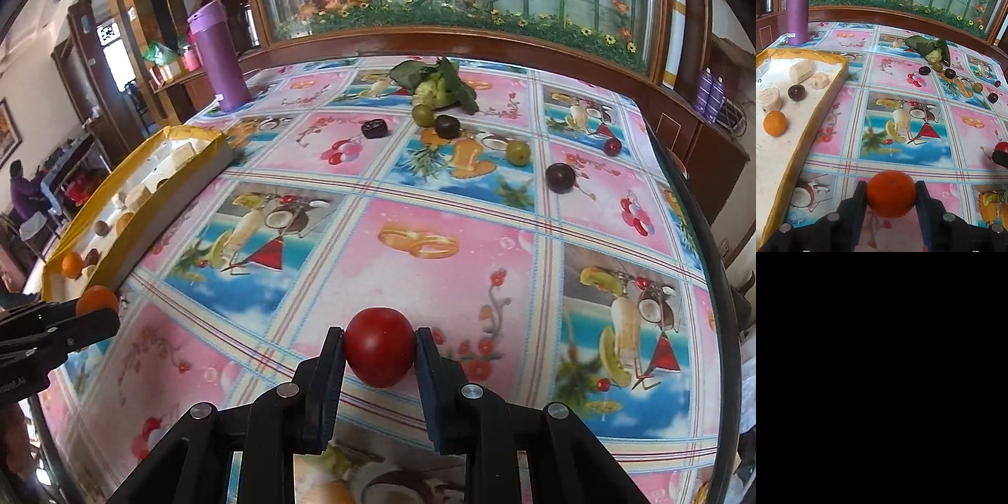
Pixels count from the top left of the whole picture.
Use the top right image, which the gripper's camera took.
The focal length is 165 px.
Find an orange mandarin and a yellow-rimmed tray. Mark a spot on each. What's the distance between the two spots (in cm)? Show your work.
Orange mandarin: at (891, 193), depth ≈ 9.8 cm
Yellow-rimmed tray: at (817, 116), depth ≈ 17.1 cm
Difference across the image ≈ 10.2 cm
Depth difference = 17.1 - 9.8 = 7.3 cm
Distance = sqrt(difference across the image^2 + depth difference^2) = sqrt(10.2^2 + 7.3^2) = 12.5 cm
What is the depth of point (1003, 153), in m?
0.175
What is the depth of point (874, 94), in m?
0.253
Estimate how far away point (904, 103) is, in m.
0.255
